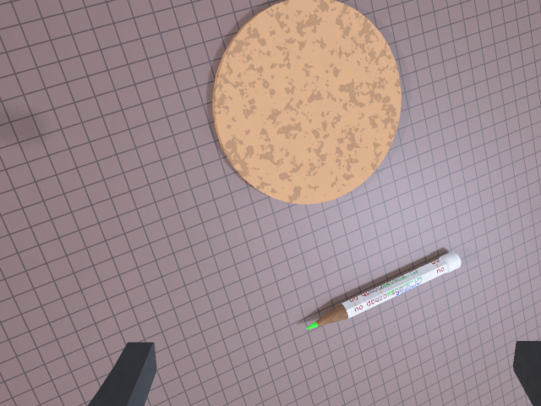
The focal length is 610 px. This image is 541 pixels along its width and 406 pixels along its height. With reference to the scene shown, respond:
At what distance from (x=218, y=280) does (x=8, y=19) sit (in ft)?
0.47

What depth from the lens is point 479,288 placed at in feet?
1.16

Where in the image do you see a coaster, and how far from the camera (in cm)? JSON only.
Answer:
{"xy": [307, 101], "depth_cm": 28.5}

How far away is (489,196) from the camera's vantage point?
0.34 metres

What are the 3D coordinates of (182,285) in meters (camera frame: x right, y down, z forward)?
(-0.041, 0.038, 0.286)

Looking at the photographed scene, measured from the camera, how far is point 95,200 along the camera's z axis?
0.867 feet

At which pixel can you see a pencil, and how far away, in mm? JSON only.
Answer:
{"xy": [390, 289], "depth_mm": 319}

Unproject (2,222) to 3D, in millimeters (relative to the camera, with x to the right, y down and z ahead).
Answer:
(-109, 8, 253)

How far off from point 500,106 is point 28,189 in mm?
243

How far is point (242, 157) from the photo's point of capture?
280 mm

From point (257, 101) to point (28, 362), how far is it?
5.96 inches

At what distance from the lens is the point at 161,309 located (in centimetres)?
28.5

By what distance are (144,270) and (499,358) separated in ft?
0.75

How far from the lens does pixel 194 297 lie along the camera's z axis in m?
0.29

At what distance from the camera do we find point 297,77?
0.922ft

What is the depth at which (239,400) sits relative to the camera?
1.017 ft
